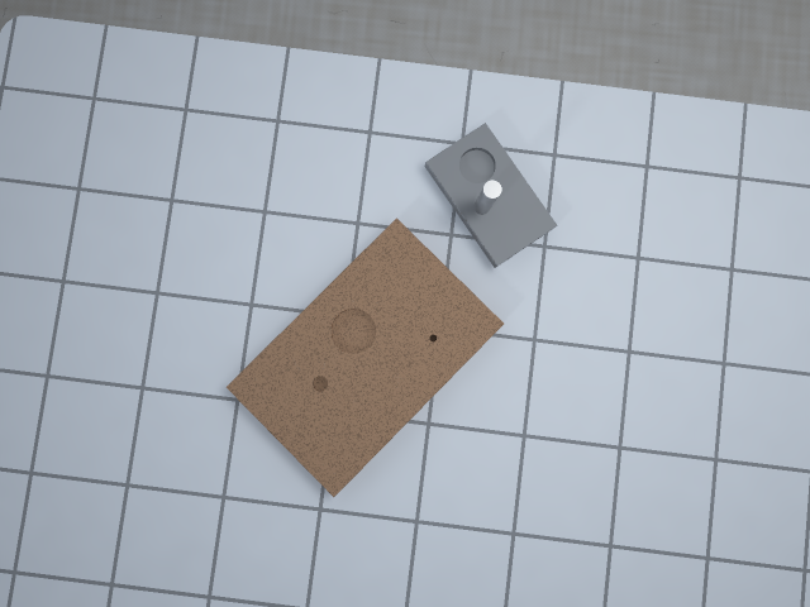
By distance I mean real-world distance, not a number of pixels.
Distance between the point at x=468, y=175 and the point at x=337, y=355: 0.139 meters
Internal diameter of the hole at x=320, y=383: 0.009 meters
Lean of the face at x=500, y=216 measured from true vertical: 90 degrees
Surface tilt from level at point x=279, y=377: 0 degrees
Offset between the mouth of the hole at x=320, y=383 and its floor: 0.004 meters
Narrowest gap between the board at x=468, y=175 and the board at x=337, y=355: 0.023 meters
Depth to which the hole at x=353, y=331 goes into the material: 0.003 meters
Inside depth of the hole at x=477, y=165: 0.004 meters
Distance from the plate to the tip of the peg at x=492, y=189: 0.039 meters
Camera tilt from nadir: 4 degrees
